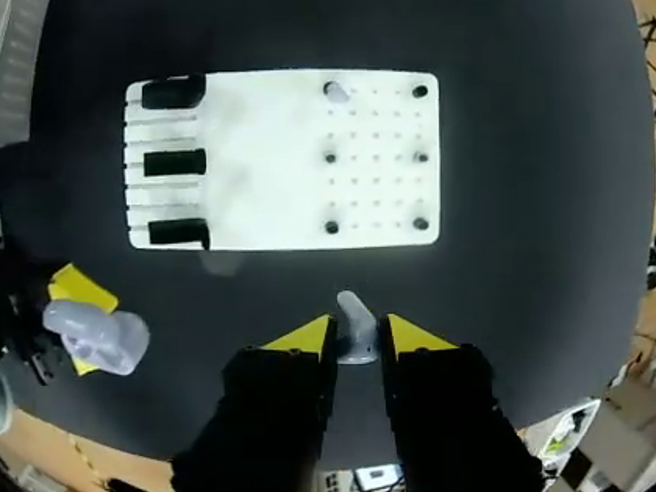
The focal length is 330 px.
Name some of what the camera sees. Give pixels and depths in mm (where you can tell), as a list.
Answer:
- board [285,188]: 280 mm
- earbud [356,322]

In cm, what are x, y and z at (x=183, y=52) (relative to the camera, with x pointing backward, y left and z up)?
(-25.0, 14.3, 17.3)

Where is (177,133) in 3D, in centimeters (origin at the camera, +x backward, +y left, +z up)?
(-26.3, 13.8, 9.5)

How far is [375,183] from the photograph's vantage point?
0.28m

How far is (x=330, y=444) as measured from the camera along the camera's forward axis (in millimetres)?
365

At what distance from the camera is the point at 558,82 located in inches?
10.45

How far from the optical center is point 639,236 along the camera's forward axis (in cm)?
32.0

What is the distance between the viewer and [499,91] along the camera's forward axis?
0.27 metres

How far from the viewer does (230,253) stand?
0.979ft

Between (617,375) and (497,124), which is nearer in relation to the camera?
(497,124)

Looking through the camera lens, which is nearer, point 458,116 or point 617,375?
point 458,116

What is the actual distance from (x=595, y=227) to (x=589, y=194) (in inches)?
1.80

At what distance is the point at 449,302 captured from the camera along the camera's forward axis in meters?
0.32

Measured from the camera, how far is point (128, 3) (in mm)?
230

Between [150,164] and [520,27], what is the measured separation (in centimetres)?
39.2

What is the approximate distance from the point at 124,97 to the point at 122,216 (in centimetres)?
11.6

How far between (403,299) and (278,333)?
127 millimetres

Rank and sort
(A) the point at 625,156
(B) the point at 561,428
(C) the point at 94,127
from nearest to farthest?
(C) the point at 94,127 → (A) the point at 625,156 → (B) the point at 561,428
